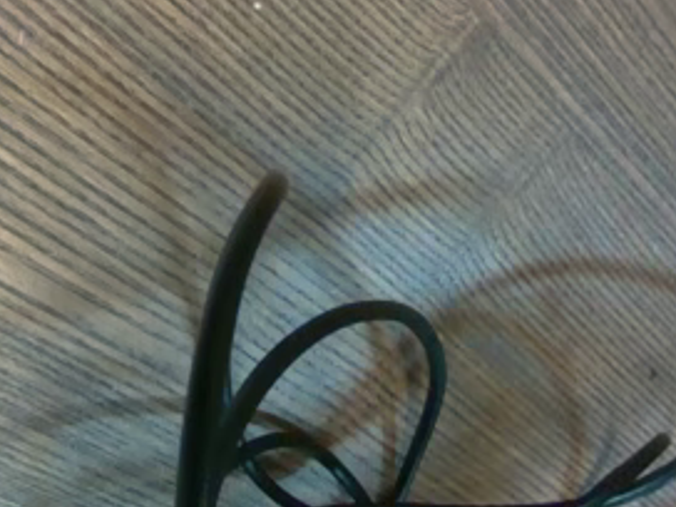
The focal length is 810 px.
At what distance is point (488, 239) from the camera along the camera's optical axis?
189mm

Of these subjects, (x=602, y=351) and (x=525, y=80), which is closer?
(x=525, y=80)

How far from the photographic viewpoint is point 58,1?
126mm

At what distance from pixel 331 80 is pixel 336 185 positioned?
2.1cm

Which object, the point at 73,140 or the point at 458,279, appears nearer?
the point at 73,140

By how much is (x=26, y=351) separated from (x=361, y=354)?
0.074m

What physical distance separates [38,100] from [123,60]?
1.6 centimetres

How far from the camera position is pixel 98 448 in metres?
0.160

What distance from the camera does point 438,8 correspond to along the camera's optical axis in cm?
16.1

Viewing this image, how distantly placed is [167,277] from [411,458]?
0.083m

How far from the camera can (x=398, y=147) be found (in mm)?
168

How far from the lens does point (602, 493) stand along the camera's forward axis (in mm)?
244

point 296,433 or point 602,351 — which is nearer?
point 296,433

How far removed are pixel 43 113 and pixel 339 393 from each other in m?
0.092

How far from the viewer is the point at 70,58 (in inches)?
5.12

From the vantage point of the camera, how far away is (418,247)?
18.1 centimetres

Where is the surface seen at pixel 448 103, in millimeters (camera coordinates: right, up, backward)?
(21, 30, -171)

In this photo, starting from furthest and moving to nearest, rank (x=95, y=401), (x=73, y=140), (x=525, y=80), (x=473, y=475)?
1. (x=473, y=475)
2. (x=525, y=80)
3. (x=95, y=401)
4. (x=73, y=140)

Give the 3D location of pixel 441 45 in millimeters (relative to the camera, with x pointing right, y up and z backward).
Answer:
(19, 40, -165)

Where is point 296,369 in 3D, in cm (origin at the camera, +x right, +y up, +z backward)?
(-1.0, -2.5, -17.6)

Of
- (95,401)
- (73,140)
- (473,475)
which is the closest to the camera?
(73,140)

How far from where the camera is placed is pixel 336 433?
189 millimetres
